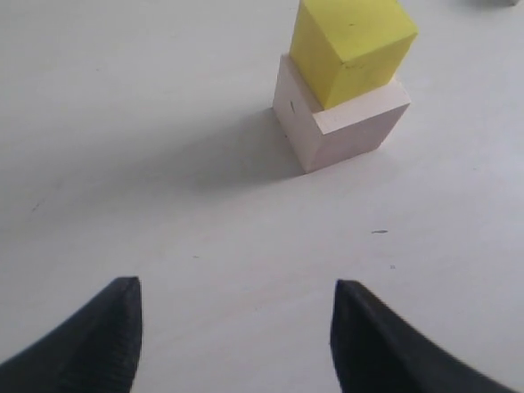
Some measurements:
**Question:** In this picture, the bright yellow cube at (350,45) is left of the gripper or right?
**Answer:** right

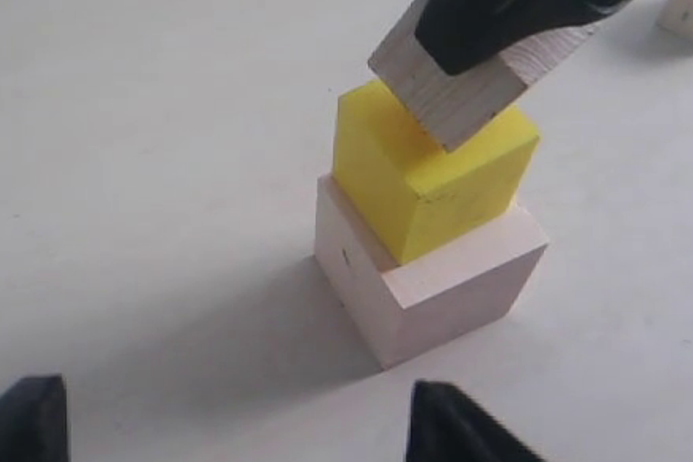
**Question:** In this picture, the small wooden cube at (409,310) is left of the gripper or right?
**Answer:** right

